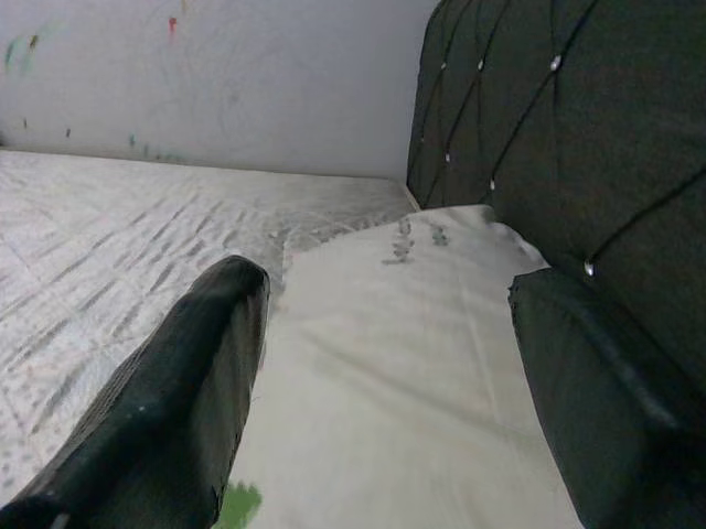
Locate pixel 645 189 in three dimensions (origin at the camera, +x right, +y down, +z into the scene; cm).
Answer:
(23.3, -5.7, 35.7)

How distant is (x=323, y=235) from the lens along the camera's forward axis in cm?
92.5

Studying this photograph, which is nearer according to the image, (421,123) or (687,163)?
(687,163)

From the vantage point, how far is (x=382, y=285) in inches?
15.07

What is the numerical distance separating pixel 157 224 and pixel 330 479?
783 millimetres

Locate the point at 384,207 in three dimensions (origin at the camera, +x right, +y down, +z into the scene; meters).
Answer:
(0.076, -0.130, 1.122)

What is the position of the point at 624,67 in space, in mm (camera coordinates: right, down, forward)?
(239, -170, 396)

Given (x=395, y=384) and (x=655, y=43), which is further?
(x=655, y=43)

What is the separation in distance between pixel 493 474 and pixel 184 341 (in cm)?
20.1

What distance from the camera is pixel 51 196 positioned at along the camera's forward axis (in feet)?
3.25

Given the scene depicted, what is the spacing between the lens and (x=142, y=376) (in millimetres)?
61

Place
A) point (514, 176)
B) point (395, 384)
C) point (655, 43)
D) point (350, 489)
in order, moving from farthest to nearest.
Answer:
1. point (514, 176)
2. point (655, 43)
3. point (395, 384)
4. point (350, 489)

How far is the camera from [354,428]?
0.27m

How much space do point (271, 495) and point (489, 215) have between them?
1.479 ft

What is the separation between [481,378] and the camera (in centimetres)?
27.4

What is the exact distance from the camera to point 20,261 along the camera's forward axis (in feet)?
2.31

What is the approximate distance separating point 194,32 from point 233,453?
1382mm

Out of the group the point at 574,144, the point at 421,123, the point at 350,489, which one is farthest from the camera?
the point at 421,123

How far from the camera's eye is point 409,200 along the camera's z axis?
1.19 metres

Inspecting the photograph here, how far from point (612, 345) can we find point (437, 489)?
0.18 metres

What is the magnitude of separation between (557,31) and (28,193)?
1.07 metres

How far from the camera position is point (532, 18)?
0.58 m
